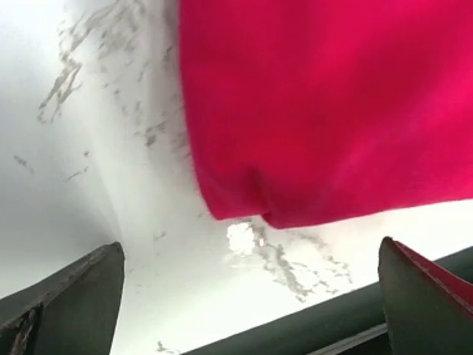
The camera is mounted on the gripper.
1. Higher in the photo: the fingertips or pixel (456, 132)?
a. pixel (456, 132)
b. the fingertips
a
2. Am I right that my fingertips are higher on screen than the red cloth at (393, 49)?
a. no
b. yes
a
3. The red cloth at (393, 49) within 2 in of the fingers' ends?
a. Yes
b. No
b
